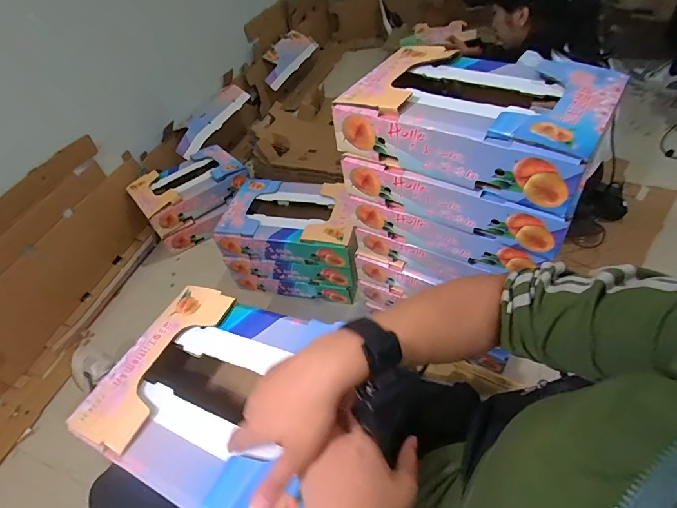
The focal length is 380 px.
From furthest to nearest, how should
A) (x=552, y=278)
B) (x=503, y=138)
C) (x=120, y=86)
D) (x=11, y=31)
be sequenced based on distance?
(x=120, y=86), (x=11, y=31), (x=503, y=138), (x=552, y=278)

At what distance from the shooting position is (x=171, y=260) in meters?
1.43

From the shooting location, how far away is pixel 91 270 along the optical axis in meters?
1.37

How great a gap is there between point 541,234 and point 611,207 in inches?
35.22

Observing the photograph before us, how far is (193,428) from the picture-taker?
45.2 centimetres

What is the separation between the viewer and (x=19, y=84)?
124.5 cm

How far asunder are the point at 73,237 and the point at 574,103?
1.49 m

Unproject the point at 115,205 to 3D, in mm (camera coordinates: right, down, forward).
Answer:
(-827, -181, 1412)

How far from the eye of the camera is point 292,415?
13.09 inches

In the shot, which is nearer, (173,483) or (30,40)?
(173,483)

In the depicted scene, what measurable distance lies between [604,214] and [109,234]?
1725 mm

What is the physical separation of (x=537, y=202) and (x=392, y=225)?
29.9 cm

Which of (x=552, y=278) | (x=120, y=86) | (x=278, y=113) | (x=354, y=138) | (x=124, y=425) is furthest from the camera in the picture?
(x=278, y=113)

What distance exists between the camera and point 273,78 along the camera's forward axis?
2204 millimetres

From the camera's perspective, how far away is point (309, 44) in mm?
2286

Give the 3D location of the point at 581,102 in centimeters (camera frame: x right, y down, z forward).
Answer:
(34.7, -21.6, 54.4)

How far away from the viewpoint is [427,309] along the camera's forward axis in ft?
1.23

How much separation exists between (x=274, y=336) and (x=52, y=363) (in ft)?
3.59

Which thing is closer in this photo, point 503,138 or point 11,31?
point 503,138

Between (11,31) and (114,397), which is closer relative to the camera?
(114,397)

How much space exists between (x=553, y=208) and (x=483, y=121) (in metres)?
0.16

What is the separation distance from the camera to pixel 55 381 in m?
1.18

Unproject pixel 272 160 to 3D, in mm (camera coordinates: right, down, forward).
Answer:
(-288, -409, 1661)
